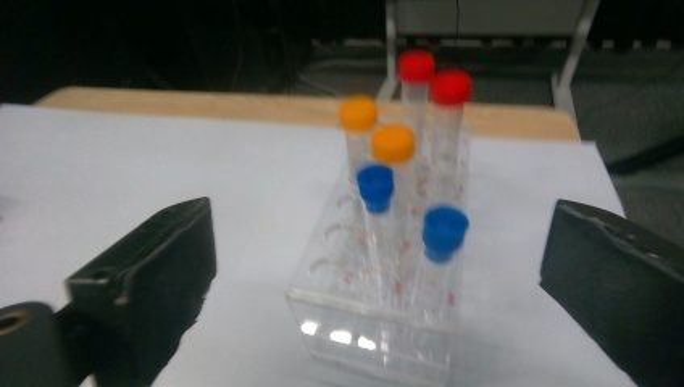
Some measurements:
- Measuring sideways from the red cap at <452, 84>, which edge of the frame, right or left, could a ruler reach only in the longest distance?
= left
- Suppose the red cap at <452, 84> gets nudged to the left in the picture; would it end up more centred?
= yes
